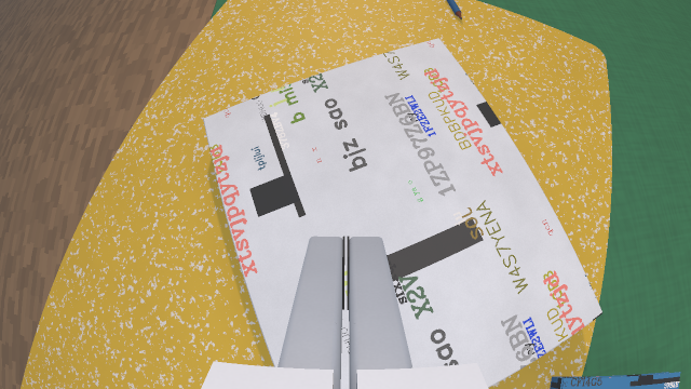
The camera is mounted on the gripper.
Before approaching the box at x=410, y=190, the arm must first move 0.04 m to the right and 0.01 m up.
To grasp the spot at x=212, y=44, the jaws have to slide left.
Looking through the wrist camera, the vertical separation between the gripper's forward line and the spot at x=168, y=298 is 0.07 m down.
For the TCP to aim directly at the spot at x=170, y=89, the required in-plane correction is 0.17 m to the left and 0.08 m up.
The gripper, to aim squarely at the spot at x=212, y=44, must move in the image up.
